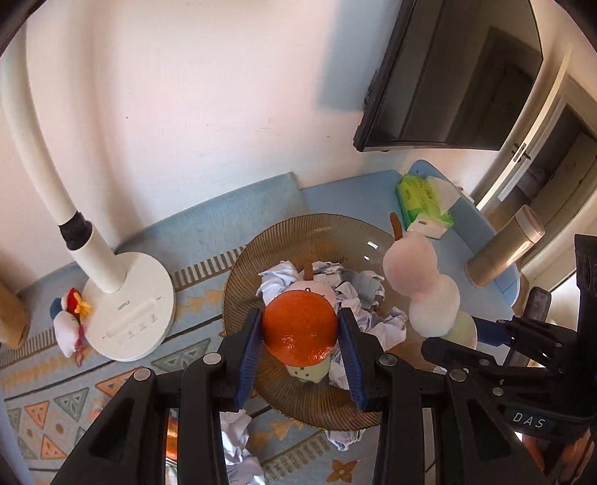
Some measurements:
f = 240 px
Q: What's the distance to the plush skewer at (417, 281) from the camera position?
A: about 141 mm
Q: In this picture, how far from the camera is the metal flask at (503, 246)?
A: about 330 mm
Q: How far away from the viewer does the point at (270, 373) sit?
A: about 229 mm
Q: I need to know: is the white desk lamp at (130, 316) nearer the camera than the green tissue pack at (421, 205) is? Return a boolean.
A: true
